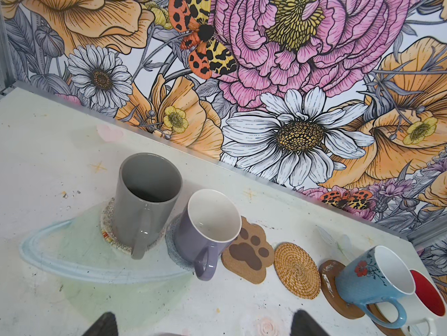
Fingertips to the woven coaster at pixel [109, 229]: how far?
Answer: 29.5 cm.
